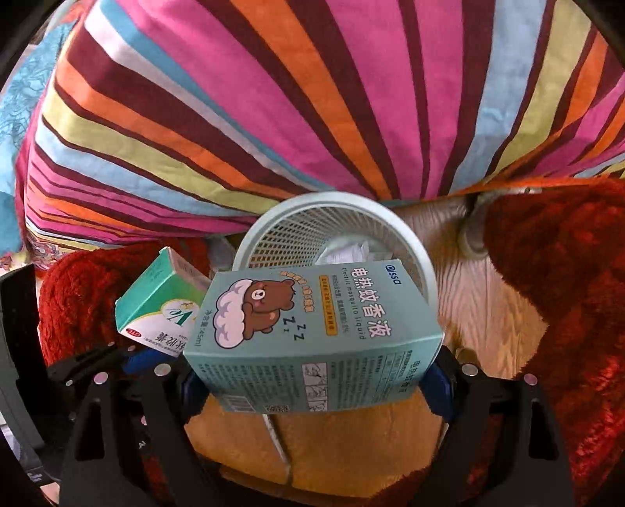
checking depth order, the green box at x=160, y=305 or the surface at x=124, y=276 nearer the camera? green box at x=160, y=305
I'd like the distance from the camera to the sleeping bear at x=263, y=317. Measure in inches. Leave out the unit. 3.0
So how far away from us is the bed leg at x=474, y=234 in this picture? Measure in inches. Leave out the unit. 13.5
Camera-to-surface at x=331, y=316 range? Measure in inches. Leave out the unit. 3.0
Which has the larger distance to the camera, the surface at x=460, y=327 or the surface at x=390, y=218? surface at x=460, y=327
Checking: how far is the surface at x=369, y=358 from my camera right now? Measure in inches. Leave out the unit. 2.6
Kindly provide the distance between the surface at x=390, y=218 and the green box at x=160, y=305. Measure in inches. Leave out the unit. 8.1
